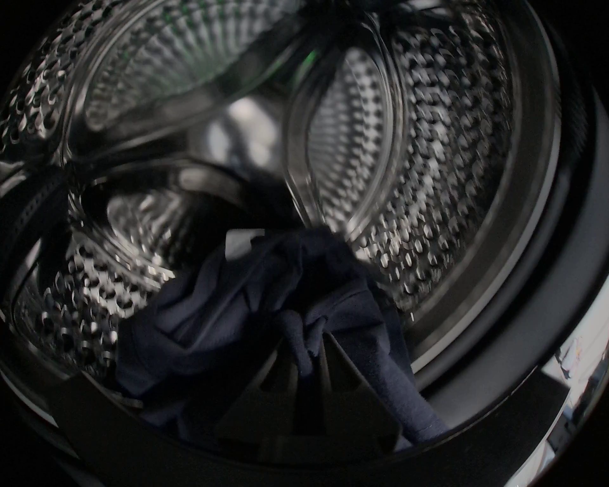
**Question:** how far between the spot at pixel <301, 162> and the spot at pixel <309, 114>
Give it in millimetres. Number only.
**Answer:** 53

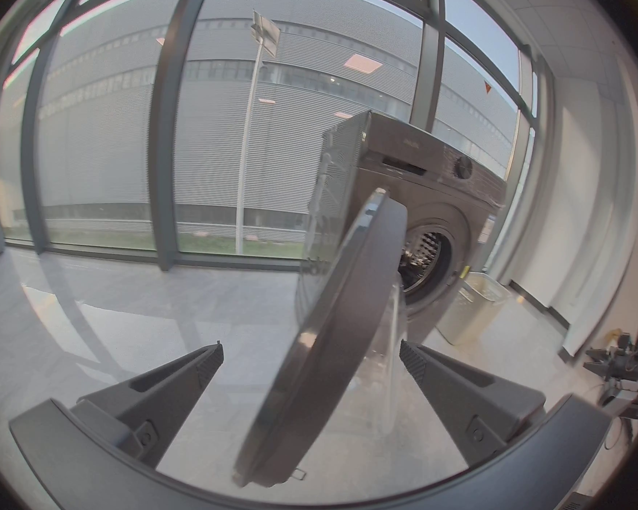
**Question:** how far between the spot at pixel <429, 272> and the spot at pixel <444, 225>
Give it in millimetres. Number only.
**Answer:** 250

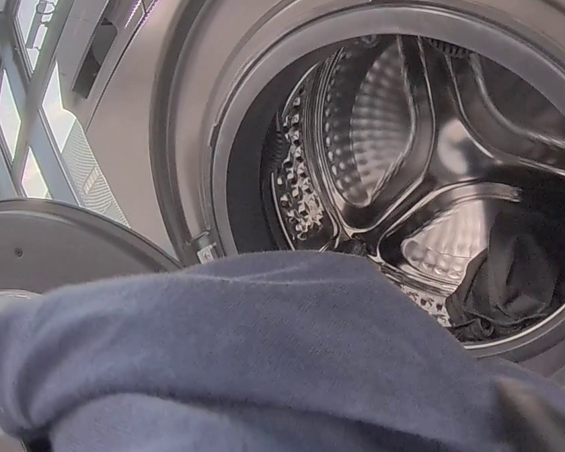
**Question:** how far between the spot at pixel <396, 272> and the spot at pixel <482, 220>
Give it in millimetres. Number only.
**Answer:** 176

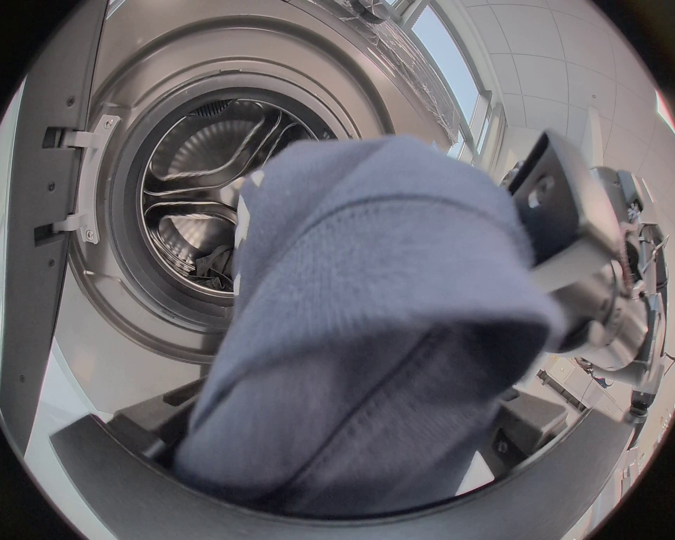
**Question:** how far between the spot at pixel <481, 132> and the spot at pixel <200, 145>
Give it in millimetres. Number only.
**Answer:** 2711

